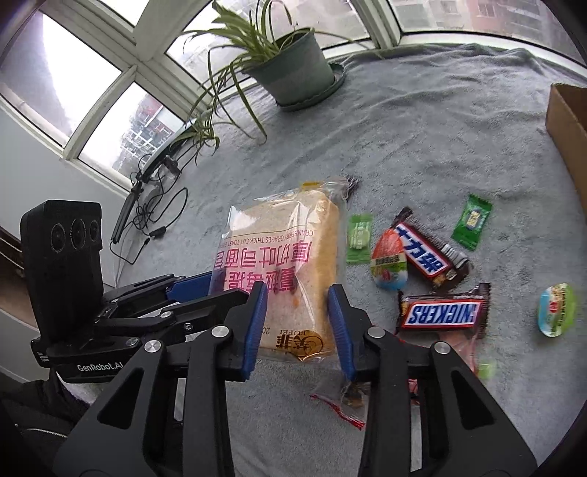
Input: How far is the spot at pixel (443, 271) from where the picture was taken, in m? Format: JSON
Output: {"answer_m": 0.139}
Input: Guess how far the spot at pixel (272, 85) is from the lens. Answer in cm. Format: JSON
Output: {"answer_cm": 32.6}
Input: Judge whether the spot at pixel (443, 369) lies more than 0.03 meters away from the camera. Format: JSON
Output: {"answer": true}
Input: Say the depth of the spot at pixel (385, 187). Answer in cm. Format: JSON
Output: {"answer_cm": 21.2}
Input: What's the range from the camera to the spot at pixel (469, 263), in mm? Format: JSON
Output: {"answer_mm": 135}
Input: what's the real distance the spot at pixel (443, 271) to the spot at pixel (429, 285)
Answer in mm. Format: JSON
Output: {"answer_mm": 18}
